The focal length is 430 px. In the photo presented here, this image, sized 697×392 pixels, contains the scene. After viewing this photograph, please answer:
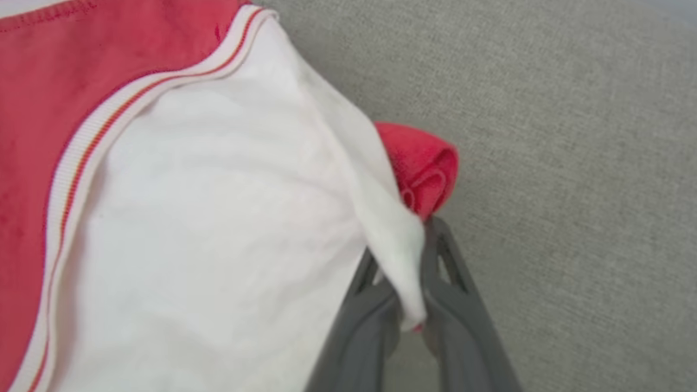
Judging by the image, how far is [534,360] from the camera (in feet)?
0.49

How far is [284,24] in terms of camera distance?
182 mm

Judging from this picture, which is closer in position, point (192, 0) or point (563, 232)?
point (563, 232)

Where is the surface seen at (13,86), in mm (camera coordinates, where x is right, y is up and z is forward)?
(-136, 44, 185)

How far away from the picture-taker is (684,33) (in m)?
0.18

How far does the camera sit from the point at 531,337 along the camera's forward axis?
150 millimetres

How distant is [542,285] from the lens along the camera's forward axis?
153mm

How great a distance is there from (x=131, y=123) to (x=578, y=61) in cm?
18.8

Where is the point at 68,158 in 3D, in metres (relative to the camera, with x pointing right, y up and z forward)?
(-0.107, 0.014, 0.174)

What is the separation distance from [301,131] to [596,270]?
0.13 m

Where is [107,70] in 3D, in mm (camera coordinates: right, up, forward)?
(-97, 51, 183)

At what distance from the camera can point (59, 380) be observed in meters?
0.16

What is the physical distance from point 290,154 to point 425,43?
7.6 centimetres

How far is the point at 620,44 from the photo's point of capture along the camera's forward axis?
17.6 cm

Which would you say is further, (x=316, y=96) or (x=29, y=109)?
(x=29, y=109)

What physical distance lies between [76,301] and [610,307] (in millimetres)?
202

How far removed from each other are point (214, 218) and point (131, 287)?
0.132 feet

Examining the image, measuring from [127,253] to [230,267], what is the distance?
0.04 metres

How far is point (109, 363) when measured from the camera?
0.16m

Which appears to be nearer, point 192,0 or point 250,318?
point 250,318

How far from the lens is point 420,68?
175 millimetres
